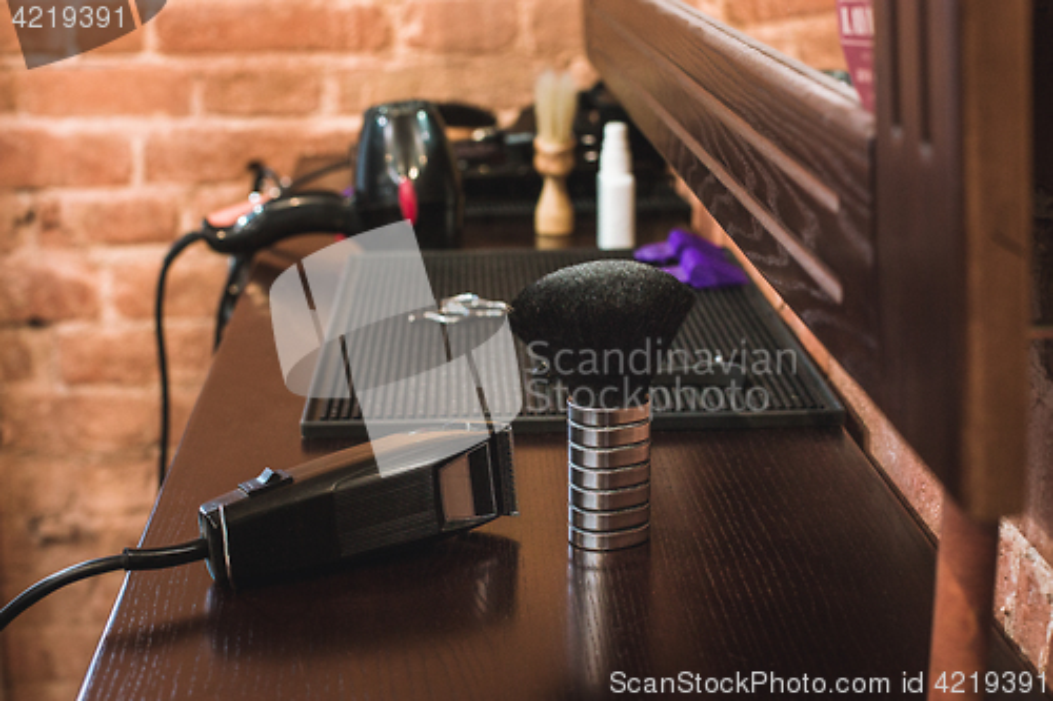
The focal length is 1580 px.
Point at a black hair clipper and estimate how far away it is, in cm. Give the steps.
Pixel: (359, 504)
Edges: (211, 542), (510, 462)
Size in the image = √((510 − 211)² + (542 − 462)²) = 310 px
True size ≈ 16.7 cm
Depth = focal length × true size / size in the image = 1580 × 16.7 / 310 = 85.1 cm
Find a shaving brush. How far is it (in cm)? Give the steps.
Pixel: (605, 384)
Edges: (601, 262), (611, 548)
Size in the image = √((611 − 601)² + (548 − 262)²) = 286 px
True size ≈ 14.8 cm
Depth = focal length × true size / size in the image = 1580 × 14.8 / 286 = 81.8 cm
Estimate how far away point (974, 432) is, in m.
0.612
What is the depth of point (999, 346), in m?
0.606
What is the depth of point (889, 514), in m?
0.900
